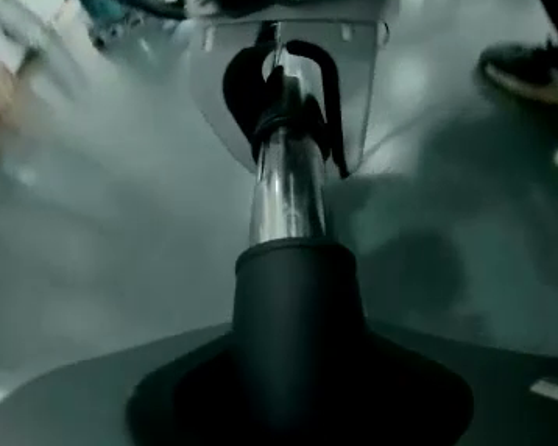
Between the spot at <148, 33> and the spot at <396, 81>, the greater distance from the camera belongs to the spot at <148, 33>.
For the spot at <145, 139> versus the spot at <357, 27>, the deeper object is the spot at <145, 139>.
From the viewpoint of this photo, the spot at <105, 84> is 575 millimeters away.
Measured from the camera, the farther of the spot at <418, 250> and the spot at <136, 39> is the spot at <136, 39>.
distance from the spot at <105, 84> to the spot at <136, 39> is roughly 232 millimeters
